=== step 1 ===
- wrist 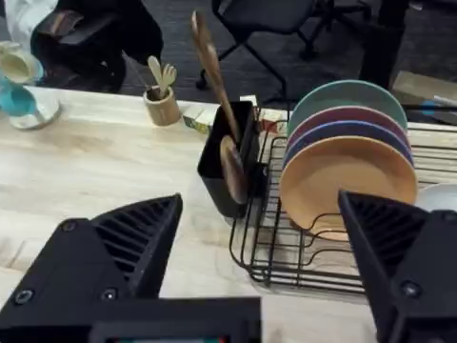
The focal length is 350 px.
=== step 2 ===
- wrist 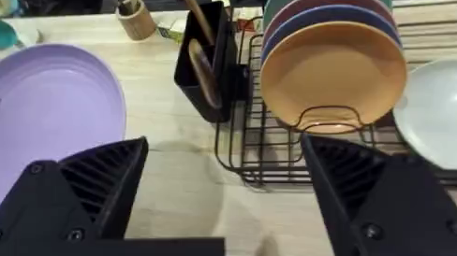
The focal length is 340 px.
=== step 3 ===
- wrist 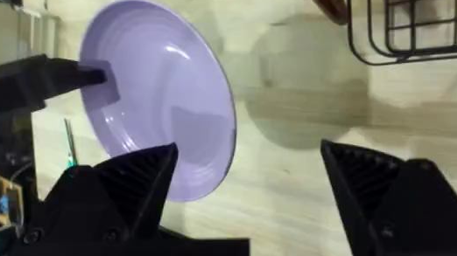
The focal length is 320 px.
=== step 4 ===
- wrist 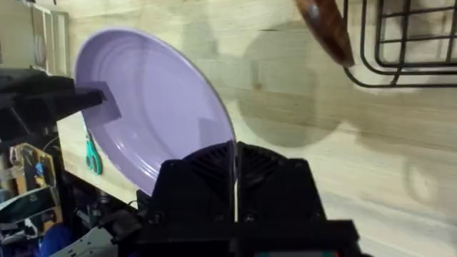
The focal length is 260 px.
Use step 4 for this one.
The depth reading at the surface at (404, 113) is 31.5 centimeters.
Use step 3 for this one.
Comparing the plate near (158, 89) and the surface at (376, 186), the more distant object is the plate near (158, 89).
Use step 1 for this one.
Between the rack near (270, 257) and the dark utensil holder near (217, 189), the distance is 13.2 centimeters.
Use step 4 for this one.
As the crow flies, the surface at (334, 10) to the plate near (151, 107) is 16.6 centimeters.
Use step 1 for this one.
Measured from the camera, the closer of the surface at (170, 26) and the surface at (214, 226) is the surface at (214, 226).
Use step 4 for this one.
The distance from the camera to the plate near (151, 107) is 23.4 centimeters.
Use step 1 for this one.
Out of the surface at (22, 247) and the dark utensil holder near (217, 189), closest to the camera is the dark utensil holder near (217, 189).
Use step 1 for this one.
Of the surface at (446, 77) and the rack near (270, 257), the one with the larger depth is the surface at (446, 77).
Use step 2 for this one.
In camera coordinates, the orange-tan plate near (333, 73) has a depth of 44.1 centimeters.
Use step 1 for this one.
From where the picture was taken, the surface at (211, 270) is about 50.8 centimeters away.
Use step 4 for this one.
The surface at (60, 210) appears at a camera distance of 134.4 centimeters.
